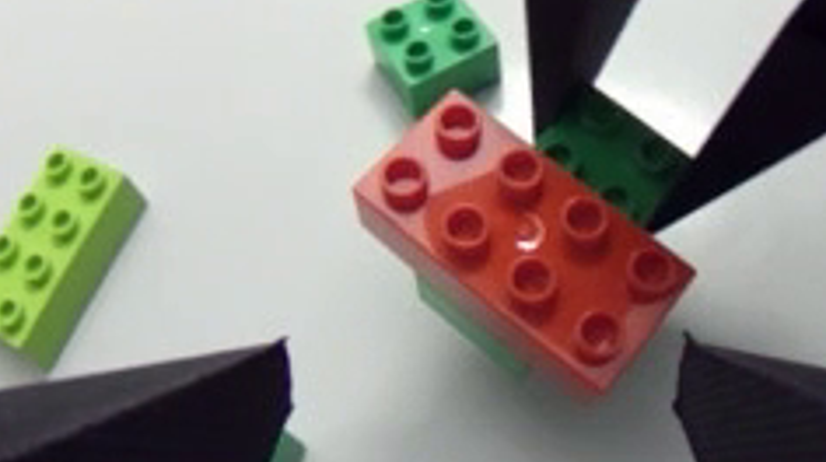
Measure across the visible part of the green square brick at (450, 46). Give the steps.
Real size ~ 3.5 cm
Edges: (385, 77), (490, 28)
Apparent size = sqrt((490 - 385)**2 + (77 - 28)**2) = 116 px
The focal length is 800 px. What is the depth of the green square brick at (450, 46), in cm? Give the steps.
Depth = focal length * real size / apparent size = 800 * 3.5 / 116 = 24.1 cm
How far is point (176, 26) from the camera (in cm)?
28.1
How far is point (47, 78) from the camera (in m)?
0.274
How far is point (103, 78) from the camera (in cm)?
27.1
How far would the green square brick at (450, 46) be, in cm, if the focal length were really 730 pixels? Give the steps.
Depth = focal length * real size / apparent size = 730 * 3.5 / 116 = 22.0 cm
